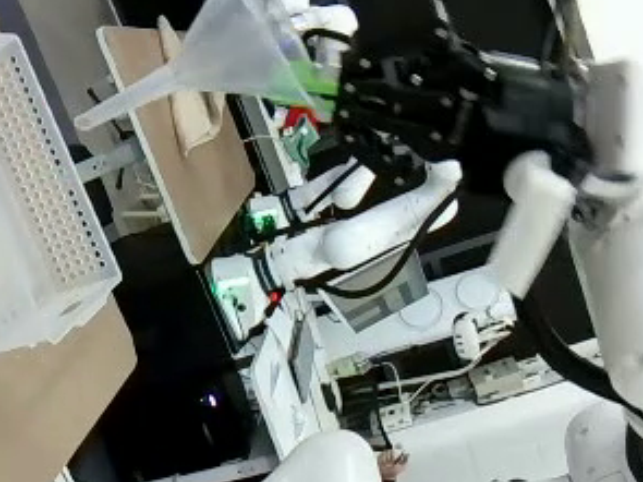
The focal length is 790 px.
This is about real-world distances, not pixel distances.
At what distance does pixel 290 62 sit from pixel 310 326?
2327 mm

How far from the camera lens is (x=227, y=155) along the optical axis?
97.41 inches

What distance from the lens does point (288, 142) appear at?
161.00 inches

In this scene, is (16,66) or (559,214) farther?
(16,66)

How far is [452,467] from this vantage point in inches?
170.74

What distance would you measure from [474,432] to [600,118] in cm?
442.9

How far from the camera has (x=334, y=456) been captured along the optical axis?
2.771 ft

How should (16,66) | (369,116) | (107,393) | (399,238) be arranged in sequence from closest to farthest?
1. (369,116)
2. (16,66)
3. (107,393)
4. (399,238)

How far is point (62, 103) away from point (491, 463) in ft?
9.688

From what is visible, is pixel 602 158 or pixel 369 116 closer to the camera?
pixel 602 158

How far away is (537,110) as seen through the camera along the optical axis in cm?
44.5

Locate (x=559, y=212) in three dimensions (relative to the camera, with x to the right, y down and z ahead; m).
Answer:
(0.120, -0.017, 0.388)

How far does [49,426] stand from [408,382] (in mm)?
4197

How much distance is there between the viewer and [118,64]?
5.785ft

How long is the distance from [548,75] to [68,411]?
56.4 cm

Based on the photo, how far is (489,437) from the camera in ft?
14.917

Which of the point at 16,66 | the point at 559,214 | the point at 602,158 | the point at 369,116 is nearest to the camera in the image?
the point at 559,214

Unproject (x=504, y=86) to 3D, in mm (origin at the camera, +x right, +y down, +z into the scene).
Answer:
(107, -91, 448)

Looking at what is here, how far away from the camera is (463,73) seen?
1.480 feet

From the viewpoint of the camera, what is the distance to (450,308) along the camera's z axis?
2.999 meters

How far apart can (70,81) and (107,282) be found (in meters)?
3.016

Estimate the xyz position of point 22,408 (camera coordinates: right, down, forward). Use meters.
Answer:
(-0.272, 0.151, 0.672)

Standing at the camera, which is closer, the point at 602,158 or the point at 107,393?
the point at 602,158
